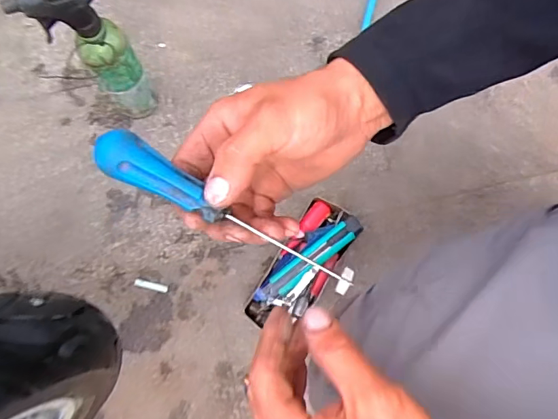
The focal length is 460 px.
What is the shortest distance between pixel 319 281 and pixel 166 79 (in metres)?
0.390

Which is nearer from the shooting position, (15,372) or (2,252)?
(15,372)

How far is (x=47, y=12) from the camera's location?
1.510 feet

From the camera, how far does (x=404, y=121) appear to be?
31.9 centimetres

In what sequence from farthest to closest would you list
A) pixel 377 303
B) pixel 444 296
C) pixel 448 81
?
pixel 377 303, pixel 444 296, pixel 448 81

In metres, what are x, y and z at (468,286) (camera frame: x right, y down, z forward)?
(0.137, 0.056, 0.334)

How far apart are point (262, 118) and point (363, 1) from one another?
1.951 ft

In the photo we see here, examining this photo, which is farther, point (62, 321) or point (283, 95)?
point (62, 321)

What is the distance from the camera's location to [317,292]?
2.041 ft

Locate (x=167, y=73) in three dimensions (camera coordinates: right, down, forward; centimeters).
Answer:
(-17.4, -21.2, 72.4)

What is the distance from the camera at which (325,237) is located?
2.054ft

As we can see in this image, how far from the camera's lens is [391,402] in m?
0.236

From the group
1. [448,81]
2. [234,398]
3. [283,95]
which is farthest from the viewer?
[234,398]

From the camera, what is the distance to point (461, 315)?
12.68 inches

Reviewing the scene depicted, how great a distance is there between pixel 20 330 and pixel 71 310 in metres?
0.052

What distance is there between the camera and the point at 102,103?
70.4 centimetres

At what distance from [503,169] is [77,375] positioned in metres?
0.643

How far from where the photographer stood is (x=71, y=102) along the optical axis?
2.309 feet

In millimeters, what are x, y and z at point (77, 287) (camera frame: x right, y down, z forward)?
(-285, 110, 652)

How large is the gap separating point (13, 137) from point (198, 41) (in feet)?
1.033

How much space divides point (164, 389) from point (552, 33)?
1.950 feet

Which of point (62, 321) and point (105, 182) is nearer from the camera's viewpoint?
point (62, 321)

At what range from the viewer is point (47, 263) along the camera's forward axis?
0.656 metres
